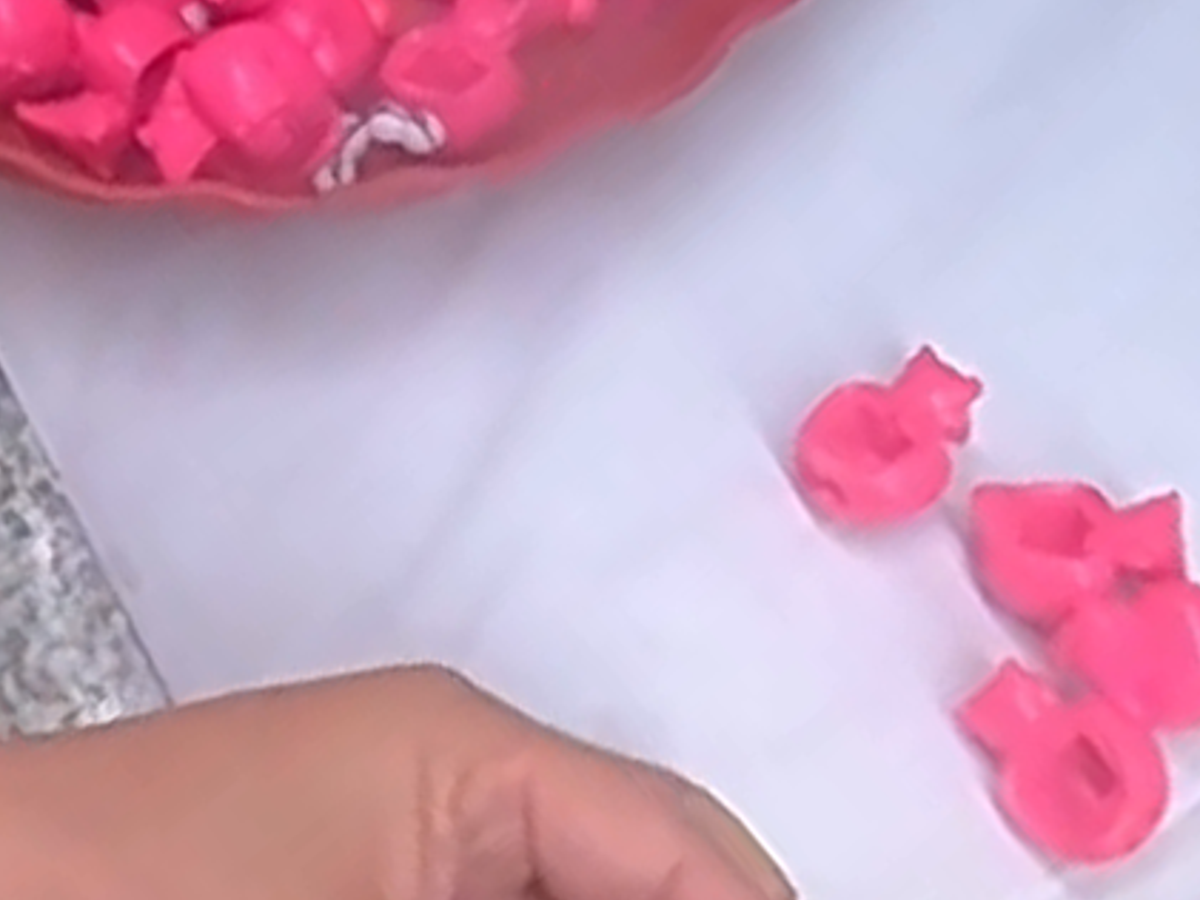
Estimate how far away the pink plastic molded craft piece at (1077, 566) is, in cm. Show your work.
Edges: (973, 559), (1187, 559)
Actual size ≈ 3.6 cm
Size in pixels = 1187 - 973 = 214 px
Focal length ≈ 2050 px
Distance from the camera = focal length × actual size / size in pixels = 2050 × 3.6 / 214 = 34.5 cm
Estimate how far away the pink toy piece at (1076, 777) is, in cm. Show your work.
Edges: (987, 678), (1150, 841)
Actual size ≈ 3.6 cm
Size in pixels = √((1150 - 987)² + (841 - 678)²) = 231 px
Distance from the camera = focal length × actual size / size in pixels = 2050 × 3.6 / 231 = 31.9 cm
